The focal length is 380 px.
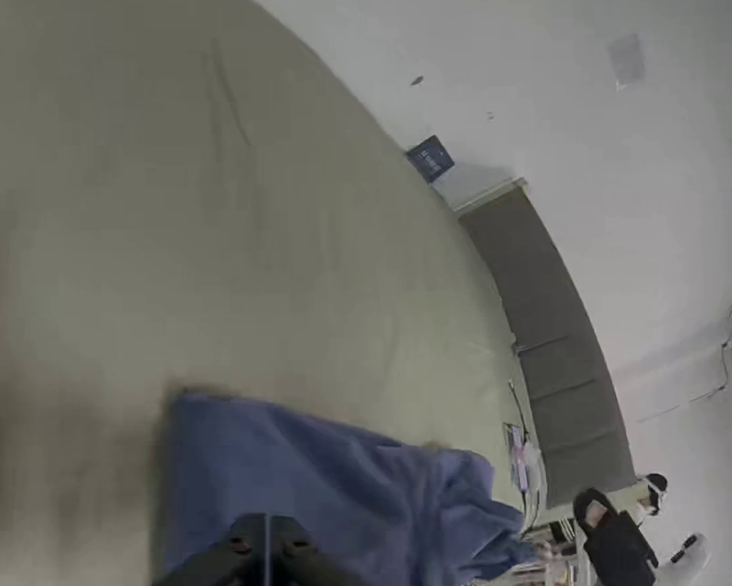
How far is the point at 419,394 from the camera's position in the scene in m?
0.417

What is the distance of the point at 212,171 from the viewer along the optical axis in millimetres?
255

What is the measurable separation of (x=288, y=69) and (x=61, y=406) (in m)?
0.627

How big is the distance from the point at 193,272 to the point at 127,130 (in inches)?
4.23

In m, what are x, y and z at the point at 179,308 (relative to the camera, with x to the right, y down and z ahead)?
(-0.095, 0.006, 0.179)

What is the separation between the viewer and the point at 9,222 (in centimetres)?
11.0

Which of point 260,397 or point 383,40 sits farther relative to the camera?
point 383,40

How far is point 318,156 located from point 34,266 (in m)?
0.384

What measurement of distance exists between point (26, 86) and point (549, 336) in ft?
4.278

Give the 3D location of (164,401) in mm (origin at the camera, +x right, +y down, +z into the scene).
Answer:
(-89, 47, 148)

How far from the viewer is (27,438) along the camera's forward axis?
0.286 ft

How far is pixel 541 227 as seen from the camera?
134.6 cm

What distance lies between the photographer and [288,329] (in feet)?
0.833

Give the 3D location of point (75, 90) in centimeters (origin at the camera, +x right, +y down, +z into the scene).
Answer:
(-16.6, -13.9, 17.0)

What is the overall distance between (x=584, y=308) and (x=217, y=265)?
4.057 ft

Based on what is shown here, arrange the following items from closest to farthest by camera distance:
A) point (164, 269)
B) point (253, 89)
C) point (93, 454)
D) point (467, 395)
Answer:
point (93, 454)
point (164, 269)
point (253, 89)
point (467, 395)

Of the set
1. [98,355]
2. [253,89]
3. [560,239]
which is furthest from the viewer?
[560,239]

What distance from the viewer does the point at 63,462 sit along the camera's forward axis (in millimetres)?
95

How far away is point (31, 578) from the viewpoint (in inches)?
2.50

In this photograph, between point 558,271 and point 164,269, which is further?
point 558,271

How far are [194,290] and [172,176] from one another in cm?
8.2

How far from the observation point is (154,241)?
181mm
